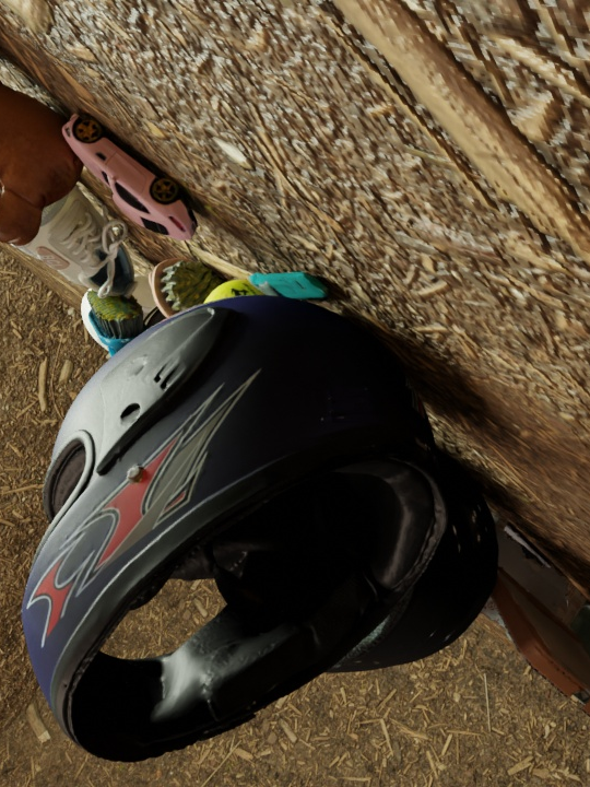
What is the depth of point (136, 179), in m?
0.712
